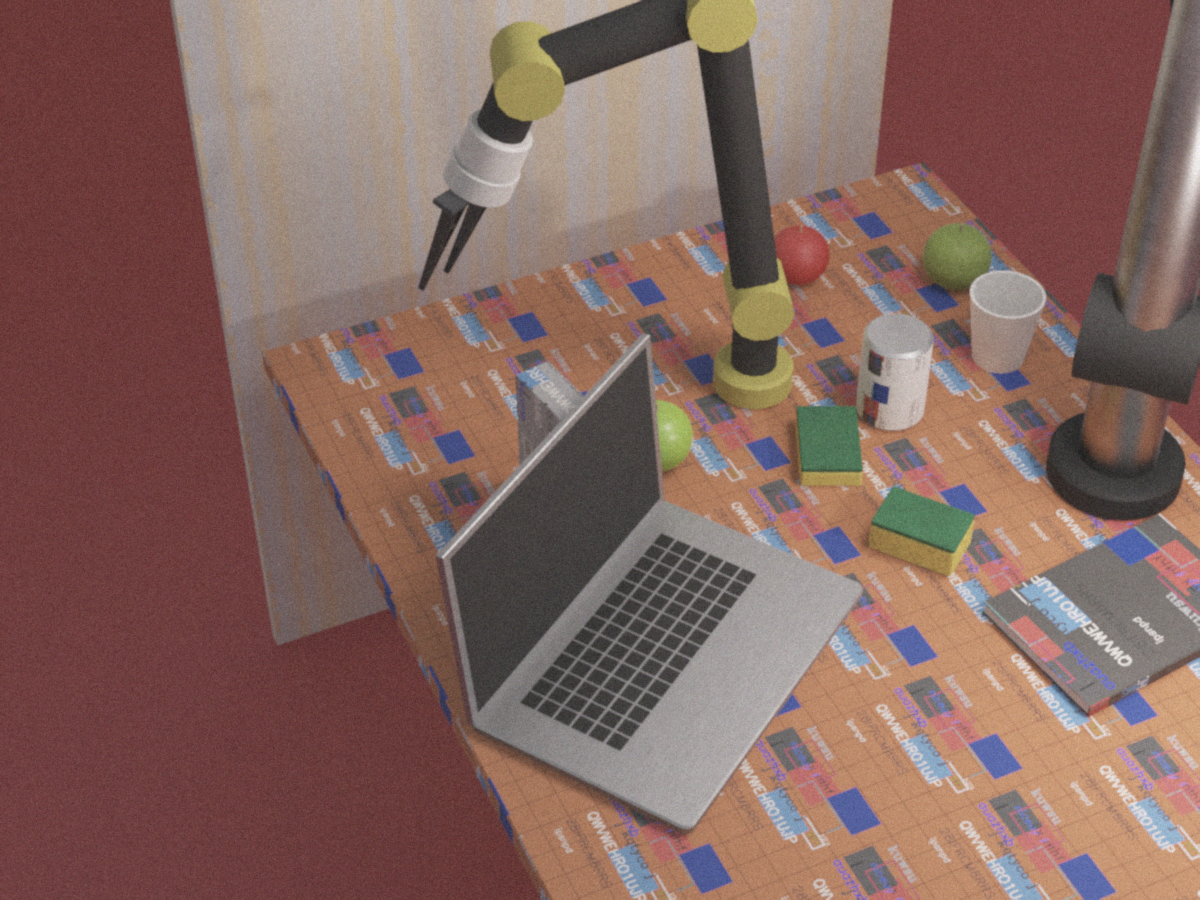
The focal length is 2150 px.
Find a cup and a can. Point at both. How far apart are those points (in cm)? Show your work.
Cup: pixel (1004, 319), depth: about 232.7 cm
Can: pixel (894, 371), depth: about 226.4 cm
Offset across the image: about 14.1 cm
Depth offset = 232.7 - 226.4 = 6.3 cm
Total distance = sqrt(offset across the image^2 + depth offset^2) = sqrt(14.1^2 + 6.3^2) = 15.4 cm
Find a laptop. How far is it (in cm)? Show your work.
Position in the image: (627, 614)
Edge pixels: (506, 481), (768, 725)
Apparent size = sqrt((768 - 506)^2 + (725 - 481)^2) = 358 px
True size: about 34.3 cm
Distance = focal length * true size / apparent size = 2150 * 34.3 / 358 = 206.0 cm
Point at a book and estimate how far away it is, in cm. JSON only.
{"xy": [1109, 615], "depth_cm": 211.0}
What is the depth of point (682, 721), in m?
2.018
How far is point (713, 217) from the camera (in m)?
2.770
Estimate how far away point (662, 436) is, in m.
2.233
